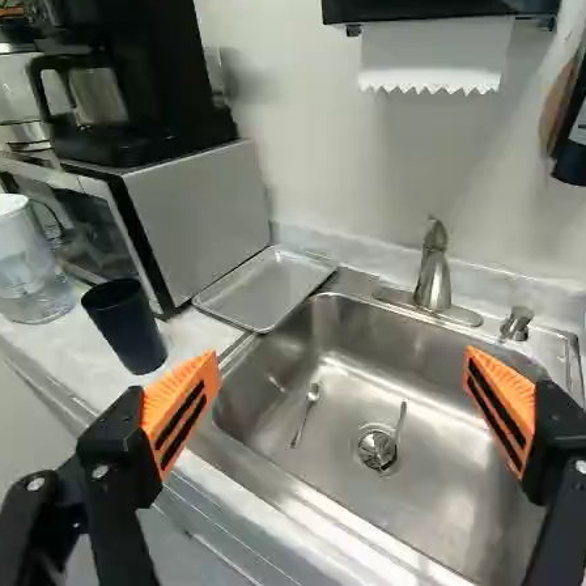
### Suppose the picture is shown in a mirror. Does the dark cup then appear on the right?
Yes.

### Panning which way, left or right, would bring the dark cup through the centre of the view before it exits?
Left.

